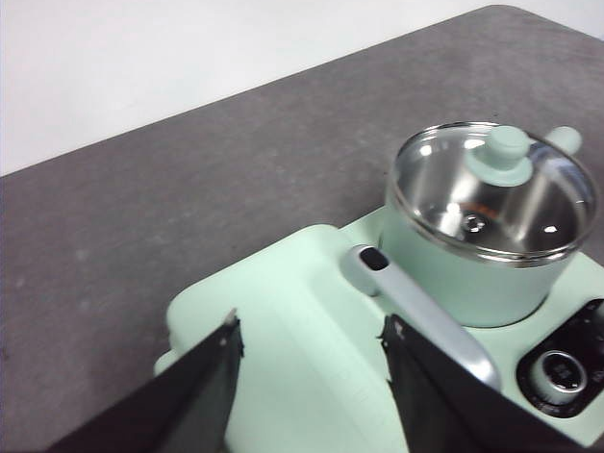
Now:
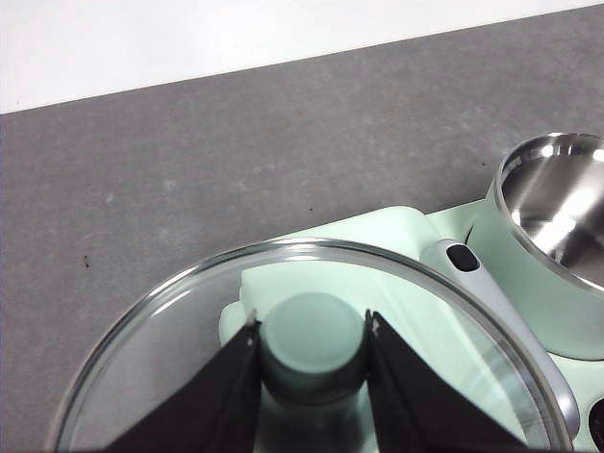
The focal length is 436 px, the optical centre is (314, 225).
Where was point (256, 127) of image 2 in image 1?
[164, 180]
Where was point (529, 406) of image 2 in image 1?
hidden
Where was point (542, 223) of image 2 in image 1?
[441, 214]
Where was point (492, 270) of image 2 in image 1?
[405, 266]
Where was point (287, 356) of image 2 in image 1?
moved
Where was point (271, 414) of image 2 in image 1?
moved
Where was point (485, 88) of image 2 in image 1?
[373, 105]
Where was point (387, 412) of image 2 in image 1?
on the gripper
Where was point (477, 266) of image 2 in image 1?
[388, 263]
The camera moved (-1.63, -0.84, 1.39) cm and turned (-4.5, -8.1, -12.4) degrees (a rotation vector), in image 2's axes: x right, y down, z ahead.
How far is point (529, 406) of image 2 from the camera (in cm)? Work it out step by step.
Same point in image 1: hidden, so can't triangulate
Estimated depth ≈ 14.8 cm
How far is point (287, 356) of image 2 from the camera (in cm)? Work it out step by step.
Same point in image 1: it moved, so can't triangulate
Estimated depth ≈ 10.6 cm
